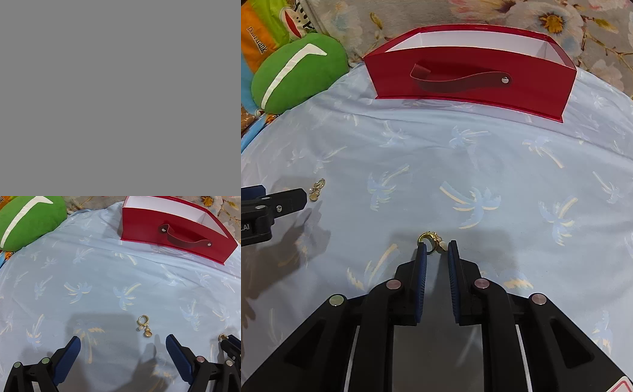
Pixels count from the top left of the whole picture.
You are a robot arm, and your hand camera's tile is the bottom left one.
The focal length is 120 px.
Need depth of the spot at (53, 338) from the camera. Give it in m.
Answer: 0.128 m.
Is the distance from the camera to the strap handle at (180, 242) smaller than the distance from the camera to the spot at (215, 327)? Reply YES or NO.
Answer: NO
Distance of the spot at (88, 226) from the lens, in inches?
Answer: Looks like 12.2 in.
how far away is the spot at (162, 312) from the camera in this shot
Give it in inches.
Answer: It's about 6.1 in away.
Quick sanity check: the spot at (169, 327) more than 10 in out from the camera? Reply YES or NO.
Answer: NO
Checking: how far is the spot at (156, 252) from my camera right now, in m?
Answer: Maybe 0.236 m.
